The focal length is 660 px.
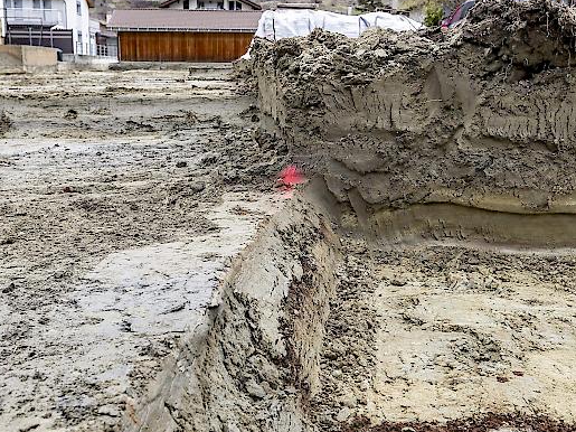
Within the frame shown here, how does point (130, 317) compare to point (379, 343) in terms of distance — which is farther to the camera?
point (379, 343)

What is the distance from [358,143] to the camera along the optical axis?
512 centimetres

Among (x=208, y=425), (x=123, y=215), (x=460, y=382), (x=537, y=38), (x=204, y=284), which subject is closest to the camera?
(x=208, y=425)

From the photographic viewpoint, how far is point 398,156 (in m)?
5.14

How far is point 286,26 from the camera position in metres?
18.1

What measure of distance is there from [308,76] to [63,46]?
1474 inches

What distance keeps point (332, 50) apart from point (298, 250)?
1.97 m

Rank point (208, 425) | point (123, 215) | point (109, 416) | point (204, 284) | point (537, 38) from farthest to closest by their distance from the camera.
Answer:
point (537, 38), point (123, 215), point (204, 284), point (208, 425), point (109, 416)

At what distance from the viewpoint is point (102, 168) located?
5908 mm

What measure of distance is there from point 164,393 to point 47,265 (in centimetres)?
138

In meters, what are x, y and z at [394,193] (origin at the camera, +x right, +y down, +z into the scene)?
(0.83, -0.18, 5.17)

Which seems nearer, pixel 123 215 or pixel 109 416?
pixel 109 416

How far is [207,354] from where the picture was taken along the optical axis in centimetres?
240

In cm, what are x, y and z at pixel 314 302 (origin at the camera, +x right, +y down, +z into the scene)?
(15, 49, 376)

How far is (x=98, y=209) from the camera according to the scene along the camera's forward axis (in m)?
4.27

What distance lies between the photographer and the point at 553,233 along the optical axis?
207 inches

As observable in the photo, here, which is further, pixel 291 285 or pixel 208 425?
pixel 291 285

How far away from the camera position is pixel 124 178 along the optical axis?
17.7 ft

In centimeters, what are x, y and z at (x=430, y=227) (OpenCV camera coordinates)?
(113, 9, 526)

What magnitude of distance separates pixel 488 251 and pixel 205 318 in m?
3.26

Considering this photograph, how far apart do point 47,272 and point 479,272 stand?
3.05 m

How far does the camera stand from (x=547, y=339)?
3.77 m

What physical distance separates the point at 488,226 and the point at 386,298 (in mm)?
1423
